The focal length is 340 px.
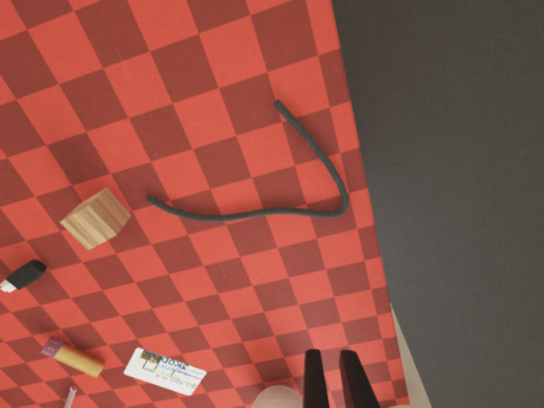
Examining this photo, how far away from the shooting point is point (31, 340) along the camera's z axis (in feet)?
1.24

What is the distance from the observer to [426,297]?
1.13 m

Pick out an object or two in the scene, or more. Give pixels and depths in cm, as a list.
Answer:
- battery (73, 356): 36.8 cm
- plug (24, 275): 31.5 cm
- card (164, 371): 39.8 cm
- block (97, 219): 26.3 cm

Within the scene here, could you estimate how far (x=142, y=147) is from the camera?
0.27m

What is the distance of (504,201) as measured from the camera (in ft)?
3.13

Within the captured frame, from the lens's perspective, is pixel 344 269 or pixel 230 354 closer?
pixel 344 269

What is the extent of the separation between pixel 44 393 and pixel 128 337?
0.546ft

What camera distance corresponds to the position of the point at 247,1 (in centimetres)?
21.8

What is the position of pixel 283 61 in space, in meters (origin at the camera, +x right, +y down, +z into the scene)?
(0.008, -0.100, 0.235)

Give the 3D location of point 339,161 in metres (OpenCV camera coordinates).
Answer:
(0.054, -0.034, 0.269)

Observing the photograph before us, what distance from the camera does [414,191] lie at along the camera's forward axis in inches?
37.18

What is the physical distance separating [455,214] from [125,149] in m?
0.96

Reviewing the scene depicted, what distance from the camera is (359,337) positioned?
0.36m

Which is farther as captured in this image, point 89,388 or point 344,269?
point 89,388

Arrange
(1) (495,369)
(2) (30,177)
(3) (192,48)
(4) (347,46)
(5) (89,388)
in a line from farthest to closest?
(1) (495,369)
(4) (347,46)
(5) (89,388)
(2) (30,177)
(3) (192,48)

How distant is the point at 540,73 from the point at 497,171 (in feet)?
0.82

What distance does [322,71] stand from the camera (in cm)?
23.8

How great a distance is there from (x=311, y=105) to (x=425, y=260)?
959 mm
